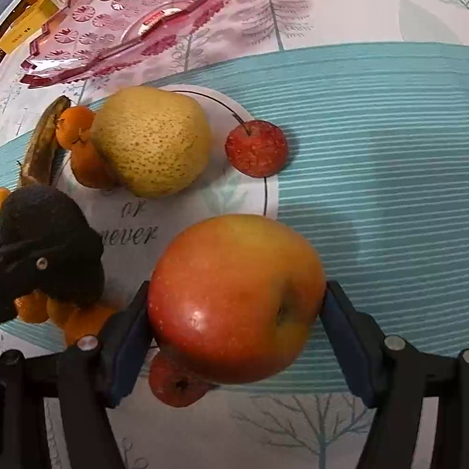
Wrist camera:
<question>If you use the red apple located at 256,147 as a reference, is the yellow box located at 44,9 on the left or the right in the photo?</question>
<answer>Left</answer>
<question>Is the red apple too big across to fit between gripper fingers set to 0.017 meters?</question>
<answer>Yes</answer>
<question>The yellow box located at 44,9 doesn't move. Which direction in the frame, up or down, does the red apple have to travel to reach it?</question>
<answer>Up</answer>
